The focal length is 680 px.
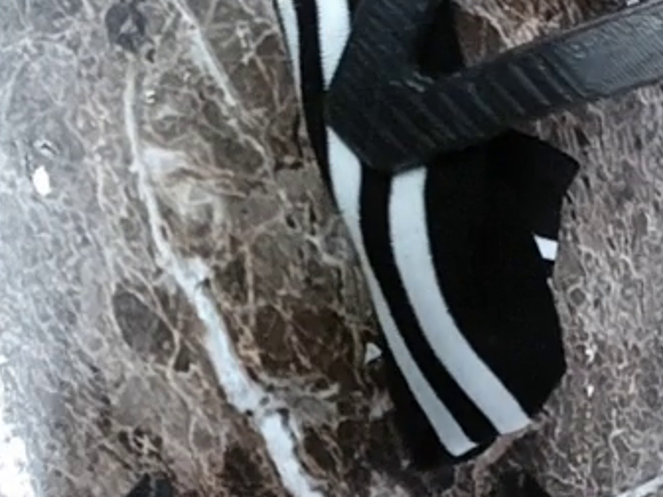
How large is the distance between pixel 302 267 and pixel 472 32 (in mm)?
61

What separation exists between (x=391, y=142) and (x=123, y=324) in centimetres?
6.0

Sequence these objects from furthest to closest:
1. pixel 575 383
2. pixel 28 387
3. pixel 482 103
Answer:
pixel 575 383
pixel 28 387
pixel 482 103

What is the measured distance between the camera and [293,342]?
129 millimetres

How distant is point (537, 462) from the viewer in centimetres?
14.5

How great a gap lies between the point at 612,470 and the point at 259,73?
124 millimetres

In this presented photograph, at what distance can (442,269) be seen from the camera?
0.102 m

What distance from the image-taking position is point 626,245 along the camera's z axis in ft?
0.488

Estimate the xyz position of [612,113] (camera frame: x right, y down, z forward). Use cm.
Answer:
(6.6, -3.1, 14.6)

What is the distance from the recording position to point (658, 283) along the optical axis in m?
0.152

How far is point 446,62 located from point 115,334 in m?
0.076

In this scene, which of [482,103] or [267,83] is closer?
[482,103]

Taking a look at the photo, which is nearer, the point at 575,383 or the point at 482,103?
the point at 482,103

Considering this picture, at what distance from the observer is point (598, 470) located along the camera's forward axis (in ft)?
0.493

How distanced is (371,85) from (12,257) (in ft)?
0.234

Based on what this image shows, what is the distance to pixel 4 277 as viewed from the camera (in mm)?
114

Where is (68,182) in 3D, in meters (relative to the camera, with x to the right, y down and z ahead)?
(-0.048, -0.012, 0.117)

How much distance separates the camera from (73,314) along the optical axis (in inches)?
4.65

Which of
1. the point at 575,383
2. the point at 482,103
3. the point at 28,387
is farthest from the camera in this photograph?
the point at 575,383

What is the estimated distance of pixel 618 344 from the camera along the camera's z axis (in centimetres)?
14.9

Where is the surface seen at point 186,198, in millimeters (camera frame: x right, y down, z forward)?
(-27, -9, 122)

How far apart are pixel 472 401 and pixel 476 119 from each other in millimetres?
45
